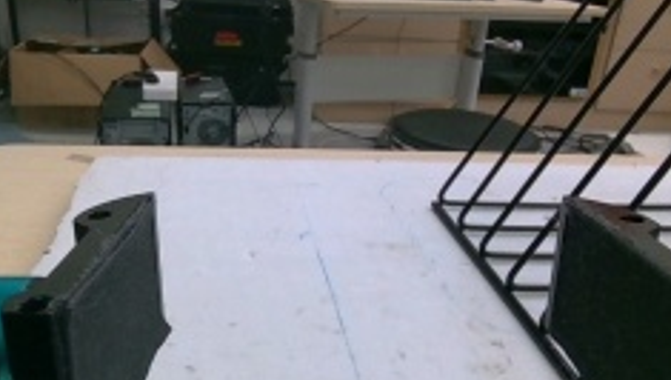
Which of these two is further from the camera: pixel (178,161), pixel (172,58)?
Answer:
pixel (172,58)
Estimate, in the real 3D scene, the distance from pixel (398,141) to pixel (178,161).
Answer:
3.0 feet
Please report the distance between the lens and pixel (318,238).
Answer:
1.0 feet
Which one is more distant from the lens: pixel (398,141) or pixel (558,24)?
Answer:
pixel (558,24)
depth of pixel (246,112)
Answer:
9.2 feet
What's the range from the camera to pixel (661,147)?
Answer:
8.8 feet
how far apart pixel (661,147) and pixel (246,112)
Answer:
5.8 feet
What distance is there between pixel (318,238) and pixel (558,24)?
Answer:
9.0 feet
